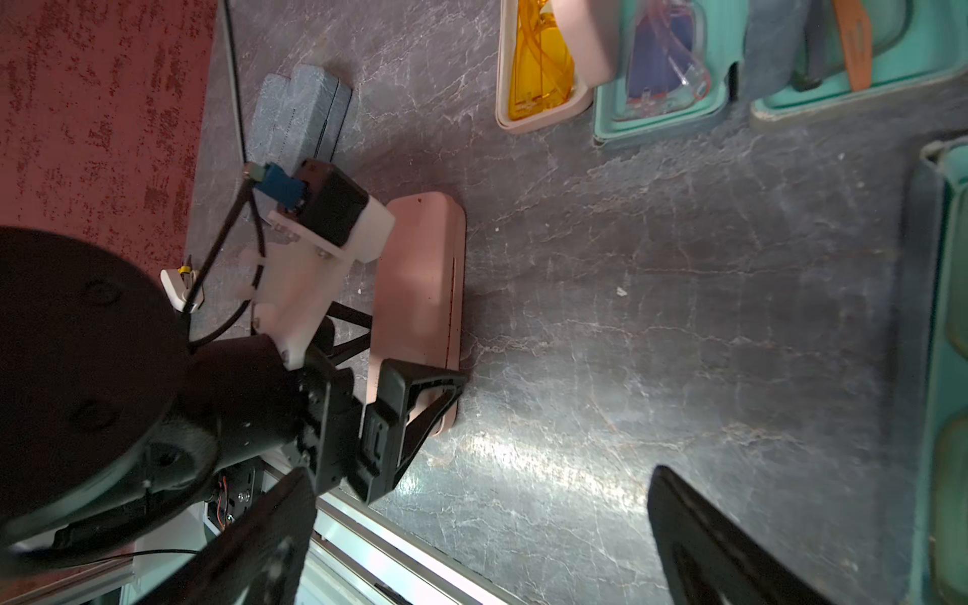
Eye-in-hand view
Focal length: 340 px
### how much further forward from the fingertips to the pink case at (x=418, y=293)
~16.3 centimeters.

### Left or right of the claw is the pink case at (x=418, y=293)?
Left.

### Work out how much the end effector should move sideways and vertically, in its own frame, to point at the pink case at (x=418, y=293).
Left: 4.6 centimeters, then down: 2.2 centimeters.

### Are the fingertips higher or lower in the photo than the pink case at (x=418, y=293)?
Lower.

